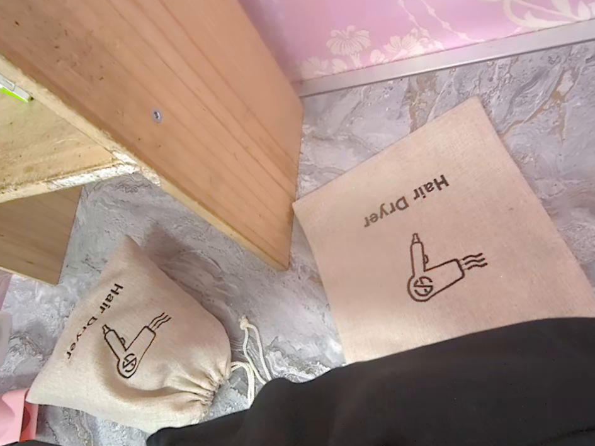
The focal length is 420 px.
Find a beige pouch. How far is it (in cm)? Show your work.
Pixel: (441, 254)
Edge pixels: (336, 324), (540, 204)
Size in the image = √((540 - 336)² + (324 - 204)²) = 237 px
Physical size ≈ 20.7 cm
Depth = focal length · physical size / size in the image = 420 · 20.7 / 237 = 36.7 cm
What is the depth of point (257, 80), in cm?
42.2
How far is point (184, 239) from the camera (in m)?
0.54
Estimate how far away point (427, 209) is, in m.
0.41
